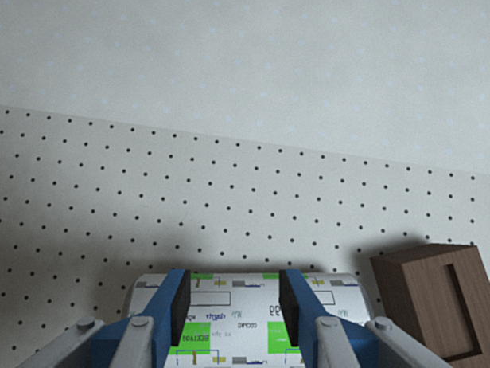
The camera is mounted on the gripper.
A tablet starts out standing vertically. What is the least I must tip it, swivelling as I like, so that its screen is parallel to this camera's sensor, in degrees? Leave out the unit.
81
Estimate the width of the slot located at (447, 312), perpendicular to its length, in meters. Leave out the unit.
0.02
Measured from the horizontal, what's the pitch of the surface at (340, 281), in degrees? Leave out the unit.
63
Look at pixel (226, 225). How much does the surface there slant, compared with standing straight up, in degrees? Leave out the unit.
90
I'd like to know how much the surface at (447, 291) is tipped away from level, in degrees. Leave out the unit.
0
